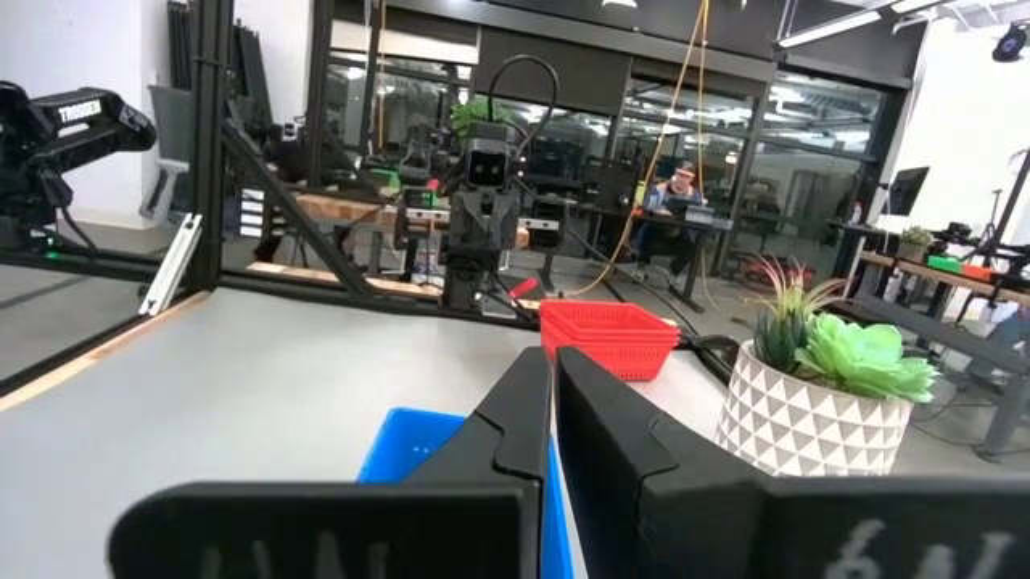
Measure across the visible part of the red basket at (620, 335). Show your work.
Real size: about 16.2 cm
Opposite edges: (541, 315), (667, 353)
Size in pixels = sqrt((667 - 541)^2 + (353 - 315)^2) = 132 px
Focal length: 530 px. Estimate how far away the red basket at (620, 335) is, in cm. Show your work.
Depth = focal length * real size / size in pixels = 530 * 16.2 / 132 = 65.0 cm
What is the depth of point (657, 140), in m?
4.451
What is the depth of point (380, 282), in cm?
84.1
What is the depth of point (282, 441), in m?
0.414
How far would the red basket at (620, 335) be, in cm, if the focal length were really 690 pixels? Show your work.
Depth = focal length * real size / size in pixels = 690 * 16.2 / 132 = 84.7 cm
